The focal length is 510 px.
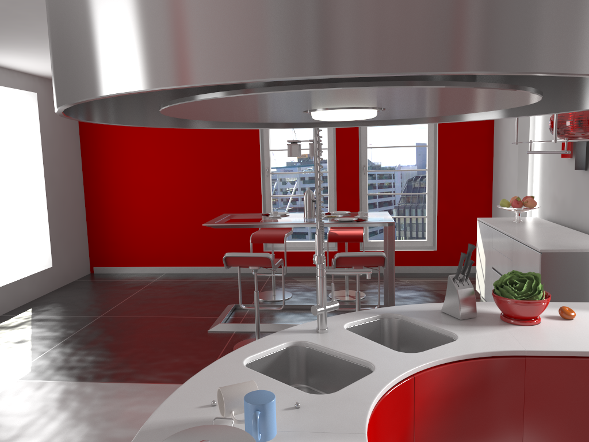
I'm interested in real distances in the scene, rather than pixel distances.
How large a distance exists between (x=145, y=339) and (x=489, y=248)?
11.0ft

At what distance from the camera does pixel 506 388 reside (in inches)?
73.4

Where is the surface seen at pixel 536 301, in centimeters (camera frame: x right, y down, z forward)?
(97, 32, 205)

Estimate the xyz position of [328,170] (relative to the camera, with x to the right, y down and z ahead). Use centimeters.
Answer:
(46, -67, 681)

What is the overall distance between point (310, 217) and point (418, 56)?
14.7 ft

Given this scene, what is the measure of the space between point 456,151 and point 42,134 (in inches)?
202

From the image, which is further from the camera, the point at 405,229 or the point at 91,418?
the point at 405,229

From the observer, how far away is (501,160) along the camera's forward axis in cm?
614

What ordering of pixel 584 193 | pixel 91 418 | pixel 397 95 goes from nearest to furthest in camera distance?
pixel 397 95, pixel 91 418, pixel 584 193

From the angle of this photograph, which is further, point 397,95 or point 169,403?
point 169,403

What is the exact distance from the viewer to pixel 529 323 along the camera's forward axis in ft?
6.86

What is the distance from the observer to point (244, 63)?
32 centimetres

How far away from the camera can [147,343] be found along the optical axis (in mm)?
4439

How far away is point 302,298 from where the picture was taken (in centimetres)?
569

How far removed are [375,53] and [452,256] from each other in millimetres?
6714

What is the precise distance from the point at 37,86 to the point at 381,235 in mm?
4663

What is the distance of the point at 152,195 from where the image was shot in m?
7.00

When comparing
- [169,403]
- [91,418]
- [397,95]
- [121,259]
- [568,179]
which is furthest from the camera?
[121,259]

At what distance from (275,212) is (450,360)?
3234 mm

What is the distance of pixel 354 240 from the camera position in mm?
5470

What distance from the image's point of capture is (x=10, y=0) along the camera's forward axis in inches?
126

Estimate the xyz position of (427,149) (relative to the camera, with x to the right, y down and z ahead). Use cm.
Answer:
(173, -93, 665)

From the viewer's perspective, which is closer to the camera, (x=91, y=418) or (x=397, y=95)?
(x=397, y=95)
